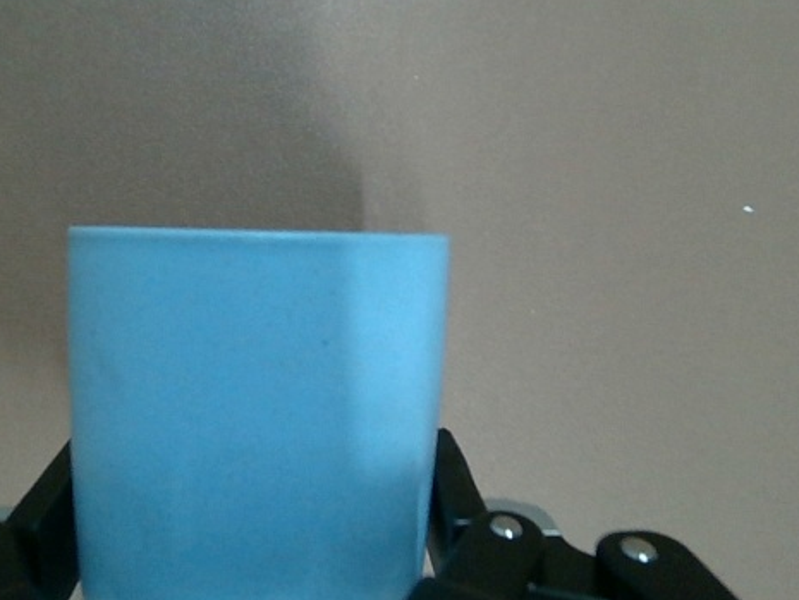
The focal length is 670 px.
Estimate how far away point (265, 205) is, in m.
0.184
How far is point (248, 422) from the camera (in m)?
0.105
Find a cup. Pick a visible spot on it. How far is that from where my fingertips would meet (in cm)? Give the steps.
Where the fingertips would meet: at (262, 473), depth ~ 16.4 cm
Cup: at (255, 370), depth ~ 10.4 cm
Forward = object depth - fingertip depth = 10.4 - 16.4 = -6.0 cm
Right of the fingertips ~ 0.3 cm
Down from the fingertips ~ -3.8 cm
Distance = sqrt(forward**2 + right**2 + down**2) = sqrt((-6.0)**2 + 0.3**2 + (-3.8)**2) = 7.1 cm
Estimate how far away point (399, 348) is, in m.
0.113
